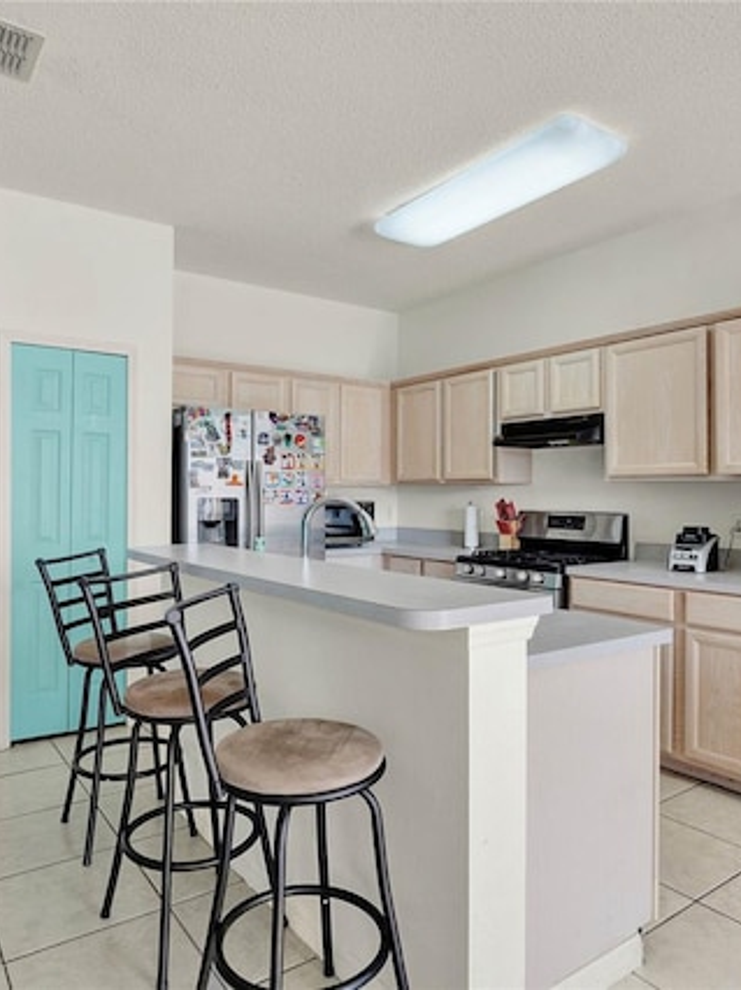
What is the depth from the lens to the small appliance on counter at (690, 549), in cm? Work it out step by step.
Edges: (669, 551), (719, 551)
Actual span across the line of sight ≈ 24.7 cm
Span in pixels = 719 − 669 = 50 px
Focal length ≈ 710 px
Depth = focal length × actual span ÷ span in pixels = 710 × 24.7 ÷ 50 = 350.7 cm
